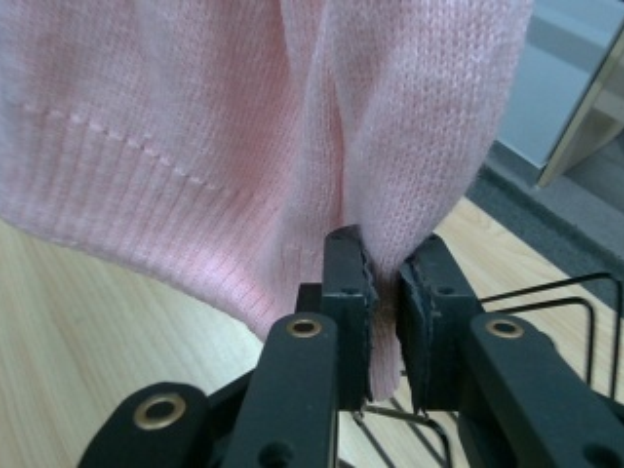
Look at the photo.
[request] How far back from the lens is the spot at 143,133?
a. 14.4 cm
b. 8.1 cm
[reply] a. 14.4 cm
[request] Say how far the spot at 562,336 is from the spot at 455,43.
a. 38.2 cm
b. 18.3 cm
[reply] a. 38.2 cm
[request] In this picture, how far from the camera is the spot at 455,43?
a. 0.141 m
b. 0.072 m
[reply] b. 0.072 m
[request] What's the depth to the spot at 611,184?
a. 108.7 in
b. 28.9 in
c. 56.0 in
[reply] c. 56.0 in
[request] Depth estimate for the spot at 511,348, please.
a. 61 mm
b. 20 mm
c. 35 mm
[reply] a. 61 mm
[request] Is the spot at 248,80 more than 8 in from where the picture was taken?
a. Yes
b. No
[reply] b. No
